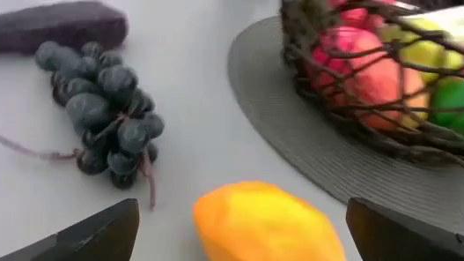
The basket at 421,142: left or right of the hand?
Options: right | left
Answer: right
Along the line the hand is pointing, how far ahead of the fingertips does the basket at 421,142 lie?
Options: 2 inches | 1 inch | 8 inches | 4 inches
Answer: 4 inches
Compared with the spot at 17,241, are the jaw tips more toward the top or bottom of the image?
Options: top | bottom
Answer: top
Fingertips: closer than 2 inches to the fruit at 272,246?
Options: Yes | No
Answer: Yes
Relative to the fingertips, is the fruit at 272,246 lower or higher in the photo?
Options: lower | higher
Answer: lower
